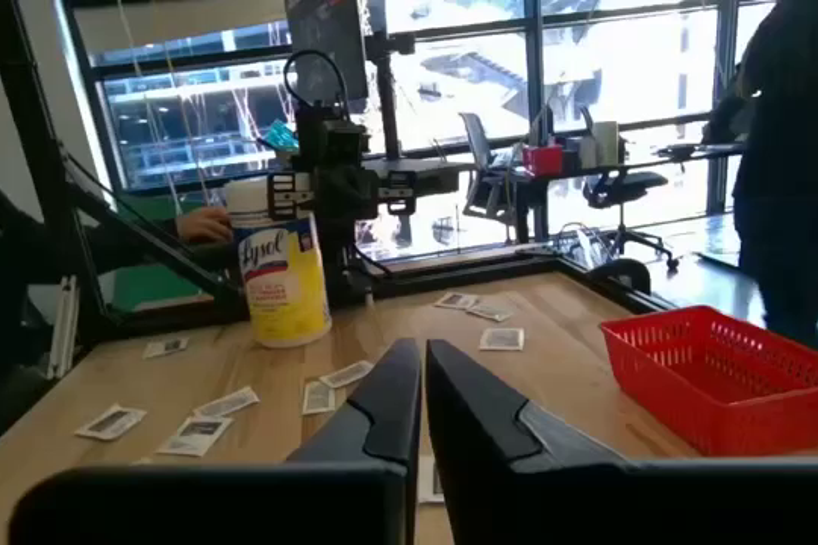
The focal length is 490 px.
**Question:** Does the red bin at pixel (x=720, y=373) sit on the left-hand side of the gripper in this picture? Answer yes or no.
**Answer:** No.

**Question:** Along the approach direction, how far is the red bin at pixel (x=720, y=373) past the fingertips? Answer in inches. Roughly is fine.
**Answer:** 11

